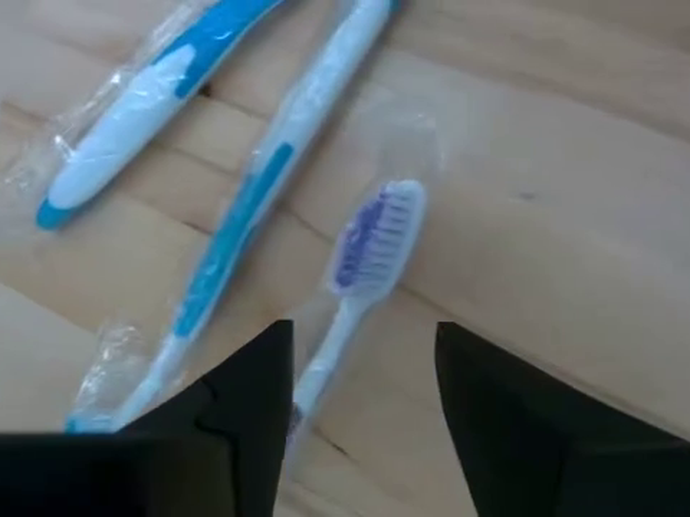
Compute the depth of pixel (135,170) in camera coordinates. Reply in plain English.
Depth: 13.2 centimeters.
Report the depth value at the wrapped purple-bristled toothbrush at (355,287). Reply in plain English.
Roughly 12.0 centimeters.
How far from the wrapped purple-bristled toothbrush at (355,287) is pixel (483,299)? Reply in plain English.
Looks like 3.2 centimeters.
